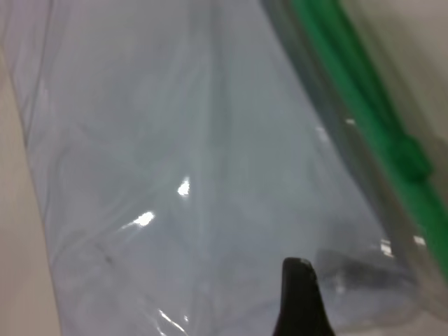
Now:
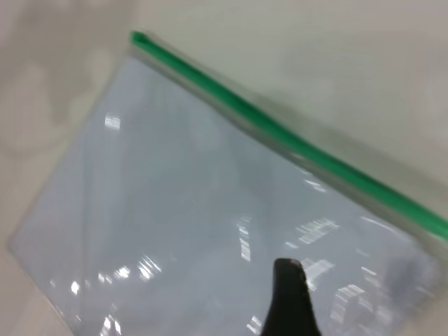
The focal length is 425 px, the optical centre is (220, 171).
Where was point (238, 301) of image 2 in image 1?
[170, 186]
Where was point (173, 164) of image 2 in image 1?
[67, 79]
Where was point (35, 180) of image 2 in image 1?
out of view
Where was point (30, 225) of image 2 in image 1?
out of view
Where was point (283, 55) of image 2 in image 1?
out of view
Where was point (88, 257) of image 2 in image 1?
[33, 232]
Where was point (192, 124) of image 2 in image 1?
[69, 23]
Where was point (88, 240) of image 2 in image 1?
[28, 214]
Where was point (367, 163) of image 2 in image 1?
out of view
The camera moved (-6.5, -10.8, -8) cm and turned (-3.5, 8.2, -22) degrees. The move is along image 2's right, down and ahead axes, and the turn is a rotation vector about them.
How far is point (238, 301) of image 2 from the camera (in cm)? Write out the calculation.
Same point in image 1: (170, 186)
Lens distortion: small
Corrected for the turn = (170, 186) rotated by (3.5, -8.2, 22) degrees = (111, 128)
Parallax in y = 128 − 301 = -173 px
Pixels from centre = 128 − 171 = -43 px
Depth = (focal length × move down − pixels from centre × move ahead) / parallax = (425 × (-10.8) − (-43) × (-8)) / (-173) = (-4590 − 344) / (-173) = -4934 / (-173) = 28.5 cm
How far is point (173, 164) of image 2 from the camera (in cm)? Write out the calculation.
Same point in image 1: (67, 79)
Lens distortion: small
Corrected for the turn = (67, 79) rotated by (3.5, -8.2, 22) degrees = (48, -21)
Parallax in y = -21 − 164 = -185 px
Pixels from centre = -21 − 171 = -192 px
Depth = (focal length × move down − pixels from centre × move ahead) / parallax = (425 × (-10.8) − (-192) × (-8)) / (-185) = (-4590 − 1536) / (-185) = -6126 / (-185) = 33.1 cm
